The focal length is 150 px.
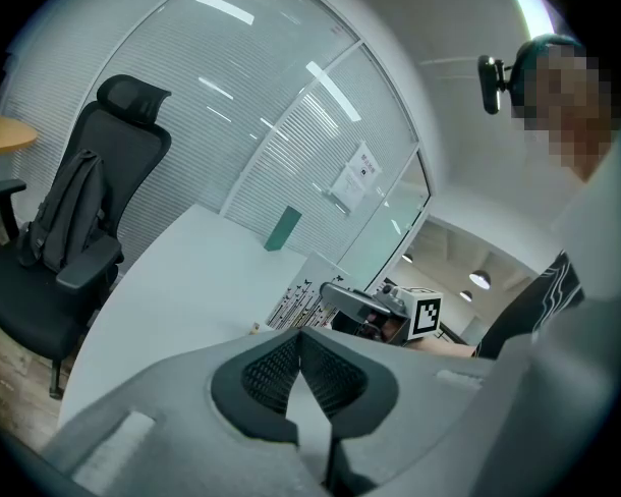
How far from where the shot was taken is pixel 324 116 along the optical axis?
2.614 feet

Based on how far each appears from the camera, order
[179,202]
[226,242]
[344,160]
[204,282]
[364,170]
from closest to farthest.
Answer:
[204,282] < [226,242] < [179,202] < [344,160] < [364,170]

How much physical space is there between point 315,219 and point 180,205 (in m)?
0.862

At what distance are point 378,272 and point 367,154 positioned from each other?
1471 mm

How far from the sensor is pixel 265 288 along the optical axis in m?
0.458

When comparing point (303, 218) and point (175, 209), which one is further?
point (303, 218)

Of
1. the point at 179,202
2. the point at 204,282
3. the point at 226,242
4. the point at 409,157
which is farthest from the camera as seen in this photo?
the point at 409,157

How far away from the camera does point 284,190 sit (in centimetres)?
91.5

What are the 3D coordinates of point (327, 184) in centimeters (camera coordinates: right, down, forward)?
(12.0, -44.5, 103.0)

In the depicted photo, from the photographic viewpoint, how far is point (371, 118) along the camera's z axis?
93.4cm

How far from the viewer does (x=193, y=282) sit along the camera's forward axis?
0.934 feet

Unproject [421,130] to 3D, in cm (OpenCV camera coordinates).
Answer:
(117.6, -122.6, 118.8)

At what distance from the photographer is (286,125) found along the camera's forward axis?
736mm

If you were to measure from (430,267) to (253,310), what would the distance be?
5357 millimetres

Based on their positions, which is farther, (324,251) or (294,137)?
(324,251)

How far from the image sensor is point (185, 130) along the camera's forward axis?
51.2 centimetres

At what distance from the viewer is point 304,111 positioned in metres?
0.735

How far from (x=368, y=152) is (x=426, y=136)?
974mm

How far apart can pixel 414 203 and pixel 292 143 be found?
1.696 meters

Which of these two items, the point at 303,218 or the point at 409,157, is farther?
the point at 409,157

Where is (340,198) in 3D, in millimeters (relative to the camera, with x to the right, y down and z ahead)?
(228, -381, 1127)

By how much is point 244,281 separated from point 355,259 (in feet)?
4.363

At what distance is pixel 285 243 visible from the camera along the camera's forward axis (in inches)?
42.67
